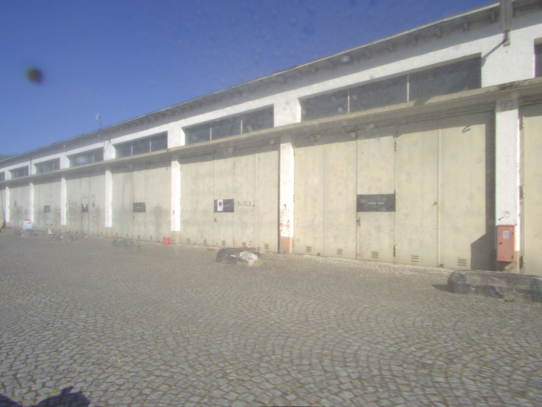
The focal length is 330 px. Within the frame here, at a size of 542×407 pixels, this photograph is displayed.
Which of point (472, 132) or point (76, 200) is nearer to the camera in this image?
point (472, 132)

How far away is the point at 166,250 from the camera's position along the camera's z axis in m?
12.6

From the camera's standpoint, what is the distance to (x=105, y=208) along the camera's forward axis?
18.8 metres

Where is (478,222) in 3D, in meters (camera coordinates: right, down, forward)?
(4.75, 0.41, 7.40)

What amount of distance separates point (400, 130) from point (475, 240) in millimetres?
3185

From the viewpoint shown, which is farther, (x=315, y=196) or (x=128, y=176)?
(x=128, y=176)

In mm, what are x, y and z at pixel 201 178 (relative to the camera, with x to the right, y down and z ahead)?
(-2823, -976, 13667)

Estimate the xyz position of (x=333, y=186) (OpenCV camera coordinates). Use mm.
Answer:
(1869, -497, 9805)

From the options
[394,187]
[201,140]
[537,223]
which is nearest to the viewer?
[537,223]

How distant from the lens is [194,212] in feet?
45.5

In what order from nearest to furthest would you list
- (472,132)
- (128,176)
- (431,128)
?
1. (472,132)
2. (431,128)
3. (128,176)

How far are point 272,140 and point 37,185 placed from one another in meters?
22.6

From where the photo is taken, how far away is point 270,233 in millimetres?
11225

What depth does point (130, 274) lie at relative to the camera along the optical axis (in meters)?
7.83

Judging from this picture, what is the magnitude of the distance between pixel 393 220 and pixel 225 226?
20.9ft

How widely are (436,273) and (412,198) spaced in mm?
1858

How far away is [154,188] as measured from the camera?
1581 centimetres

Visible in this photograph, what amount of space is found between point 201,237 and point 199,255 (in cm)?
279

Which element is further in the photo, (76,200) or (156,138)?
(76,200)

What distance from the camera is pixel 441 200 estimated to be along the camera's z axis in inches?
311

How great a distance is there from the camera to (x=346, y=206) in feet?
31.1

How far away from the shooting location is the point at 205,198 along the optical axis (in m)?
13.5

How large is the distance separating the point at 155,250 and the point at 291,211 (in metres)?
5.40
